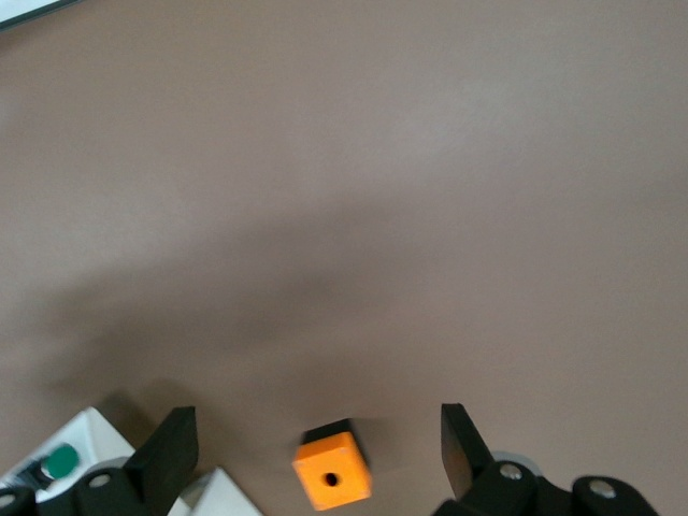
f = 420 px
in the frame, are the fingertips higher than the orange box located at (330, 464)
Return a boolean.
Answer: True
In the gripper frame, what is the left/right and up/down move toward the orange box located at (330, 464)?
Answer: Left 0.6 cm and down 23.8 cm
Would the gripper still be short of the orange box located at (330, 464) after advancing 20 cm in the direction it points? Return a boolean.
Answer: True
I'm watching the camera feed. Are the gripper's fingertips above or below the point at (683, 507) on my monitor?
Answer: Above
